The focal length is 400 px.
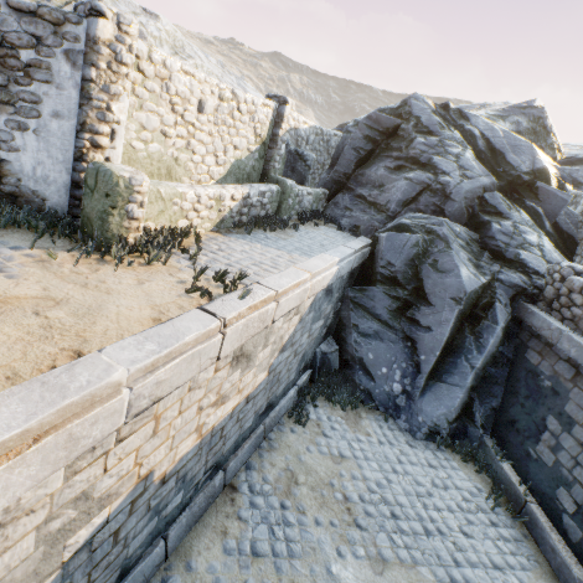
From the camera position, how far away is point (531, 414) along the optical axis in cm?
888

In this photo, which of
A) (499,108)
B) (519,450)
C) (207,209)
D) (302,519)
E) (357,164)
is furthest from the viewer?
(499,108)

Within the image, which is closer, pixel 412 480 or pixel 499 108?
pixel 412 480

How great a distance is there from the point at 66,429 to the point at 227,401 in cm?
306

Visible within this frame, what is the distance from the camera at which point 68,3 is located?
471 inches

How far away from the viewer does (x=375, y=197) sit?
12.5m

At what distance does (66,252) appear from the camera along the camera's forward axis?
16.9ft

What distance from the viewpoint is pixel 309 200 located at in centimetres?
1287

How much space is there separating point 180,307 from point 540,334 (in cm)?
817

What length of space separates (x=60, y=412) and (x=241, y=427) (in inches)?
172

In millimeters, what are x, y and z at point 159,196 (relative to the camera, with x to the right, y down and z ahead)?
(-2161, -1553, 6231)

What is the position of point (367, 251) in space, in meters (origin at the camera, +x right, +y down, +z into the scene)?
(2.06, -1.14, 11.07)

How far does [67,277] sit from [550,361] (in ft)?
30.8

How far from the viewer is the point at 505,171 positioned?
39.2ft

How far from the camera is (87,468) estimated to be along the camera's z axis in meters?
3.13

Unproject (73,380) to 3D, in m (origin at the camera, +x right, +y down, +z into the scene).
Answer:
(-1.60, 0.65, 2.83)

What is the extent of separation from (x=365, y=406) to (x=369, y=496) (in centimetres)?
272

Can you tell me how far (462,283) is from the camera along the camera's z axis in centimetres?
970

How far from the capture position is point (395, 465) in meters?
8.36

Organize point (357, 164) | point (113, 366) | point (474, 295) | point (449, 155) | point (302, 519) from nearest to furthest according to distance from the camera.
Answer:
point (113, 366)
point (302, 519)
point (474, 295)
point (449, 155)
point (357, 164)

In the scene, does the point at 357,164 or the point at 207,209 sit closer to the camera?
the point at 207,209

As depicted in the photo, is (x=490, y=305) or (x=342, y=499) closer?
(x=342, y=499)

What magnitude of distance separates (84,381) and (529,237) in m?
11.3
